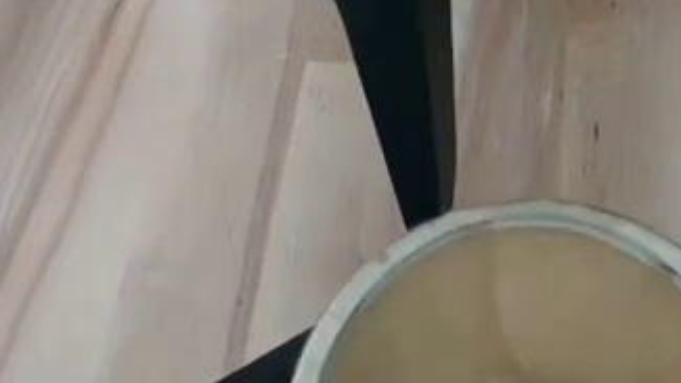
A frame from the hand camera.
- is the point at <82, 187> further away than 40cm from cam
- No.
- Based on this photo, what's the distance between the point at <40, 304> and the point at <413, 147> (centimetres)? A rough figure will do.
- Around 16cm.
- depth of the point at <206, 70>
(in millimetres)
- Depth: 251mm.
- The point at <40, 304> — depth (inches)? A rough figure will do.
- It's 9in away.
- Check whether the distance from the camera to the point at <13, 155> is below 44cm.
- Yes.
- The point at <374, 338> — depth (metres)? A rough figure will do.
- Somewhere near 0.08m.
